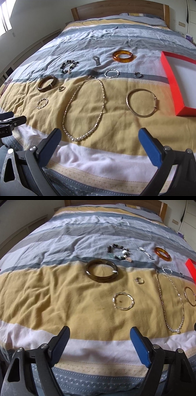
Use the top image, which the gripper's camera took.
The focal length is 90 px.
Say the depth of the spot at (75, 156). I need it in mm. about 135 millimeters
How far away does the bed near (101, 163) sit from the point where this was shot? I need it in mm. about 117 millimeters
How far into the scene is the spot at (116, 154), counting from the camera? I need it in mm. about 128 millimeters
Estimate how far from the lens the spot at (90, 92) is. I need it in mm. about 209 millimeters
camera distance: the spot at (149, 161) less than the spot at (47, 124)? Reply YES or NO. YES
i need the depth for the spot at (94, 96)
I need it in mm. about 202 millimeters
Judging from the image, how far is the spot at (90, 92) from the bed near (101, 163)? I need it in mm. about 146 millimeters
